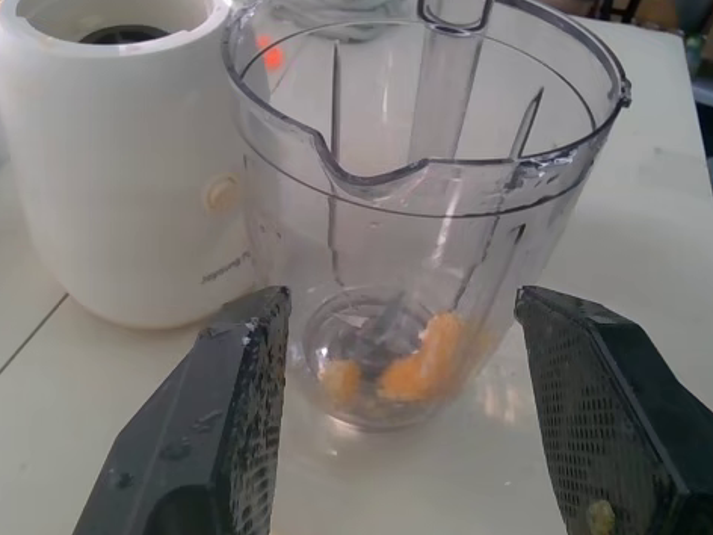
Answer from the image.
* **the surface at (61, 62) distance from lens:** 9 inches
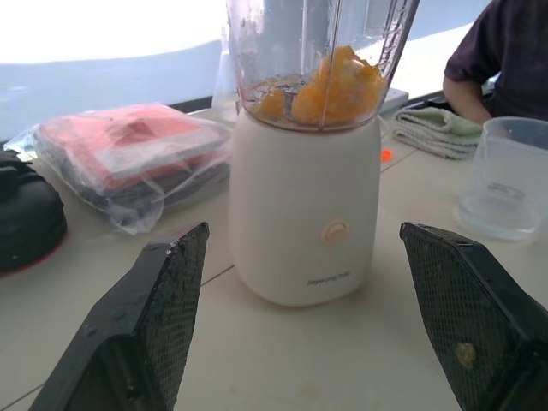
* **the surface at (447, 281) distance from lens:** 3 inches
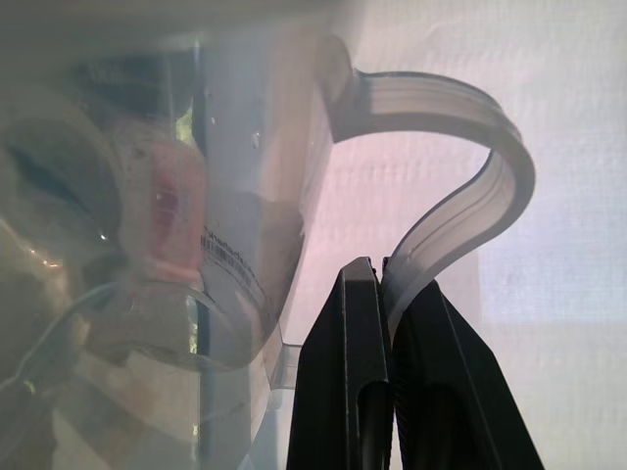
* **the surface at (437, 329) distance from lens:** 3 inches
